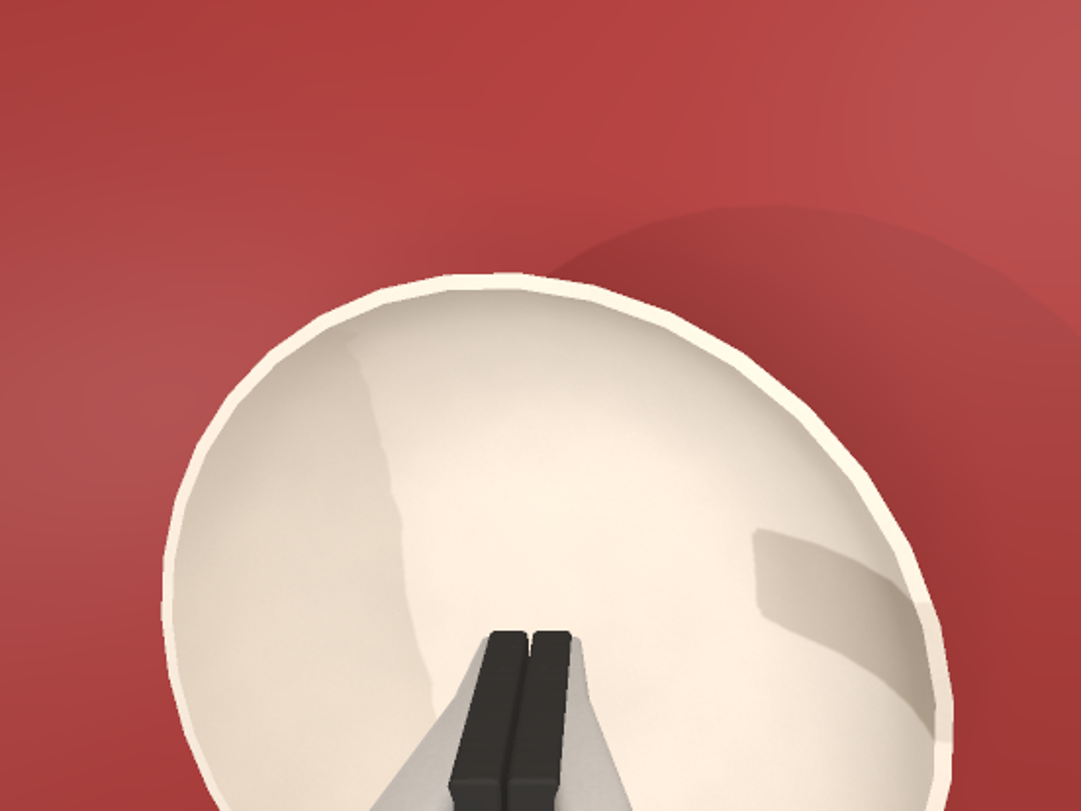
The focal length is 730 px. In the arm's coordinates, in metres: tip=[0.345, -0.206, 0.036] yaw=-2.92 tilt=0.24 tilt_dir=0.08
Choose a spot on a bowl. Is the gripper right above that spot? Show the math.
Bowl: pixel (545, 516)
Going straight down, the gripper lands at: (591, 577)
Offset right in the picture ≈ -0.012 m
Offset up in the picture ≈ 0.016 m
Picture right, in the arm's axes = (cos(yaw), sin(yaw)) = (cos(-2.92), sin(-2.92)) = (-0.976, -0.220)
Picture up, in the arm's axes = (-sin(yaw), cos(yaw)) = (0.220, -0.976)
Move = offset right × picture right + offset up × picture up = -0.012 × (-0.976, -0.220) + 0.016 × (0.220, -0.976) = (0.015, -0.013) m
Goal = tip + move = (0.345, -0.206) + (0.015, -0.013) = (0.360, -0.219) m
Distance to move = √(0.015² + (-0.013)²) = 0.01985 m
Lined up (within 0.02 m)? 0.01985 < 0.02, so yes
